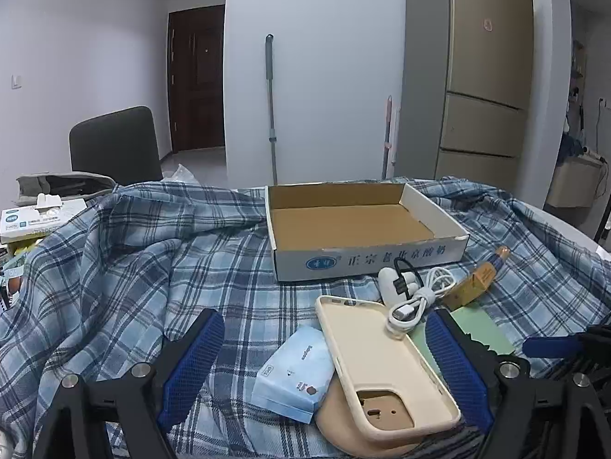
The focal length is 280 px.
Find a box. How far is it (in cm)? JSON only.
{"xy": [326, 229], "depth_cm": 39.8}
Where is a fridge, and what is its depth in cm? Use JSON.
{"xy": [467, 75], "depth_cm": 92.7}
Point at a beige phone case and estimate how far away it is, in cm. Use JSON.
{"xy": [398, 399], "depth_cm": 16.2}
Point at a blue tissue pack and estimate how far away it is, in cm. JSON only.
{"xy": [291, 387], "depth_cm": 15.3}
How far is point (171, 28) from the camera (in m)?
2.75
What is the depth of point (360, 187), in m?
0.46
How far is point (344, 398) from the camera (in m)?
0.16
